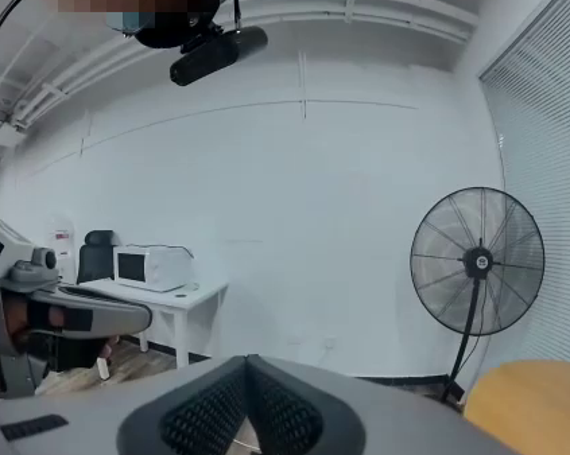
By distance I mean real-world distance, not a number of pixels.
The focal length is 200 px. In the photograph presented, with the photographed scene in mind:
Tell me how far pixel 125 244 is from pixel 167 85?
1.66 metres

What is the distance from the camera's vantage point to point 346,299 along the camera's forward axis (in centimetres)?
144.3

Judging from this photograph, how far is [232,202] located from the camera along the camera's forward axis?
153.8 centimetres

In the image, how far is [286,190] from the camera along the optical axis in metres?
1.52

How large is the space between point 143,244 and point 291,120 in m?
1.65

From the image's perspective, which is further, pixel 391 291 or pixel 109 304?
pixel 391 291

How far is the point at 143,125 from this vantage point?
1.66 m

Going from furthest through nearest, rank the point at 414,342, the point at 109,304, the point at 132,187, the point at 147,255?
the point at 132,187
the point at 414,342
the point at 147,255
the point at 109,304

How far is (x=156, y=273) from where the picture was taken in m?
1.00

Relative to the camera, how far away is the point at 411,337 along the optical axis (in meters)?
1.39

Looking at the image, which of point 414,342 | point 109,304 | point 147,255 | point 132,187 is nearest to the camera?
point 109,304

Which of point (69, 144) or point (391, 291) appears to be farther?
point (69, 144)

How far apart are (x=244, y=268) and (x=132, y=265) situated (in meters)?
0.79

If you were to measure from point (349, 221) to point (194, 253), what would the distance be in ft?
3.99

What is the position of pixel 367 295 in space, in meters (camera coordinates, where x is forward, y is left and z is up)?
(1.438, -0.616, -0.481)

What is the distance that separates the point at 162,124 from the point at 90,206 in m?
1.22

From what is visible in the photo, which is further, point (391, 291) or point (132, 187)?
point (132, 187)

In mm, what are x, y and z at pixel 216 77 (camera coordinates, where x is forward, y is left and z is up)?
(1638, 567, 1409)

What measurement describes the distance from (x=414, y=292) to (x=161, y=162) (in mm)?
2343

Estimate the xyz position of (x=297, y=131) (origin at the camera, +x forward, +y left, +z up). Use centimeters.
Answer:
(155.0, -10.7, 74.0)

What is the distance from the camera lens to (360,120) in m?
1.53

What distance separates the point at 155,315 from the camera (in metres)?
1.53

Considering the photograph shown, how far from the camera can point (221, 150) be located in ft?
5.16
